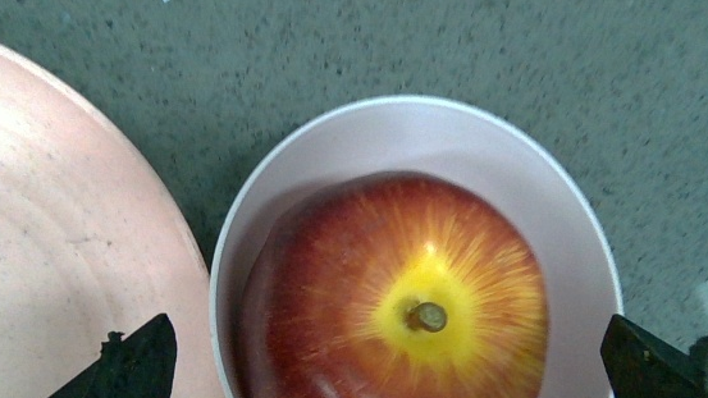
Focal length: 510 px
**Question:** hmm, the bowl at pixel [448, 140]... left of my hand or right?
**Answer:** right

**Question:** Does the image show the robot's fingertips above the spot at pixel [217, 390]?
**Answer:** yes

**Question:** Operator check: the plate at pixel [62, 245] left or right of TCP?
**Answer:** left

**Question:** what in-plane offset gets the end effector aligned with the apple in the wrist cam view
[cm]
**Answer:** right by 0.1 cm / down by 0.4 cm

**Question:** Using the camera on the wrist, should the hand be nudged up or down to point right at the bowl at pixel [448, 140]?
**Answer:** up

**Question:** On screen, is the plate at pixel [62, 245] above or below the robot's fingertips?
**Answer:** above

